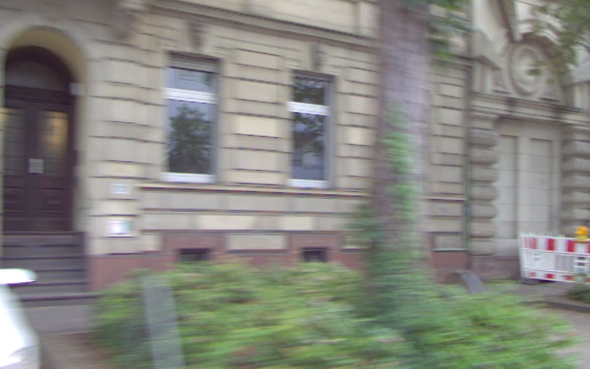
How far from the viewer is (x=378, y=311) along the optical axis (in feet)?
16.8

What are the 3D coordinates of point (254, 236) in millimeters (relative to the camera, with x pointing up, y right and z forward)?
(-915, -756, 10889)

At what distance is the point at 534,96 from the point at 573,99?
1.05m

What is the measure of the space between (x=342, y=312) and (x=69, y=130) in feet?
23.6

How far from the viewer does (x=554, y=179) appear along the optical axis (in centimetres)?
1604

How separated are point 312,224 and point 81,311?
4.97 meters

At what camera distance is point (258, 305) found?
486 centimetres

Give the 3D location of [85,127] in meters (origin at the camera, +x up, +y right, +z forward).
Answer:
(0.91, -3.52, 9.83)

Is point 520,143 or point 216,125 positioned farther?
point 520,143

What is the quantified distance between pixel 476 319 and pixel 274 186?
6182mm

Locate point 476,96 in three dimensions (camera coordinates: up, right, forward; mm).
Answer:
(1899, 4087, 14114)

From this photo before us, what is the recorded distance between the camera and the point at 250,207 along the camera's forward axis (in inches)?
430

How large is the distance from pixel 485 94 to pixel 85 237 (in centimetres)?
954

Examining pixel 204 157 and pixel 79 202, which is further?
pixel 204 157

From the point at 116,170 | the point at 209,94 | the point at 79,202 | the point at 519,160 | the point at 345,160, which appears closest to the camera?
the point at 116,170

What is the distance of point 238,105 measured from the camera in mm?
10857

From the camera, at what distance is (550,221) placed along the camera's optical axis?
627 inches

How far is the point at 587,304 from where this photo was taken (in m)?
10.7

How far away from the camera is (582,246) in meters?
13.1

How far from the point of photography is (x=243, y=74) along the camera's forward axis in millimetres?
10982

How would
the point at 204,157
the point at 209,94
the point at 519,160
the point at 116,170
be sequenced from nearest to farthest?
the point at 116,170 → the point at 209,94 → the point at 204,157 → the point at 519,160

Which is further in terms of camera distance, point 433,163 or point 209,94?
point 433,163

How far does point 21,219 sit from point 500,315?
26.8ft
